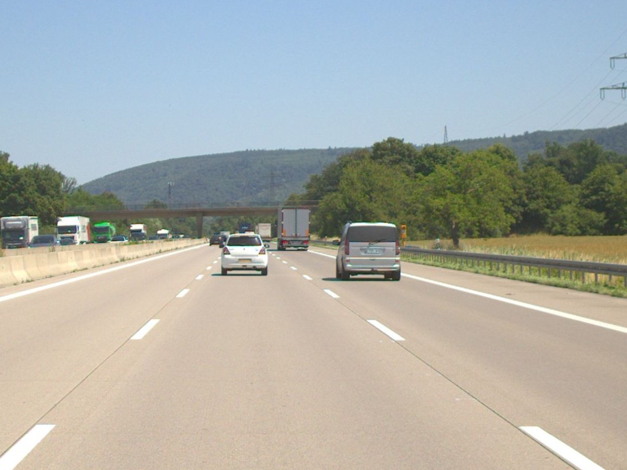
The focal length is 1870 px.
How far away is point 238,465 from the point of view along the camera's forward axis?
12211mm

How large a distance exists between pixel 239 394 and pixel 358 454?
4.78m

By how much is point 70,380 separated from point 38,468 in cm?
702

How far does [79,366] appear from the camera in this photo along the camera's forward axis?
68.3 feet

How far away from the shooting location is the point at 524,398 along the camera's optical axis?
17.1m

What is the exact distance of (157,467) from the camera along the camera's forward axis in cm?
1216

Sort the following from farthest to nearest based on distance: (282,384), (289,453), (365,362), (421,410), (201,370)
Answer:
(365,362)
(201,370)
(282,384)
(421,410)
(289,453)

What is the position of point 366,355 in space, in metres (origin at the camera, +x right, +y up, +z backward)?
(0.66, -1.47, -22.92)

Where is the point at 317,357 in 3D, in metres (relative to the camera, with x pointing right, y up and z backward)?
(0.05, -1.46, -22.45)

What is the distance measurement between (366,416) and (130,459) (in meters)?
3.39

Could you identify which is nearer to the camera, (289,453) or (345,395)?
(289,453)

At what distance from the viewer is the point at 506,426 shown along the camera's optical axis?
1467 cm

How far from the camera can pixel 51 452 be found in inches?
503

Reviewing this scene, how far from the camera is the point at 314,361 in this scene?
21.8 metres

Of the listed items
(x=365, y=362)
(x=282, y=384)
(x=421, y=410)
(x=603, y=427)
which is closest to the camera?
(x=603, y=427)

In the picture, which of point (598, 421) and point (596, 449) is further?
point (598, 421)

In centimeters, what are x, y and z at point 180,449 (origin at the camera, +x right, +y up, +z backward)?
(-93, -149, -1302)

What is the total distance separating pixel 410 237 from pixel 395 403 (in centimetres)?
4218

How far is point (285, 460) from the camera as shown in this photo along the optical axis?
12541 millimetres

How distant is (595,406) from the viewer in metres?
16.4

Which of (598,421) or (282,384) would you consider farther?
(282,384)

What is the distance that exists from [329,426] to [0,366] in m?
7.16

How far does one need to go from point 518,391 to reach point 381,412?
2.59 m
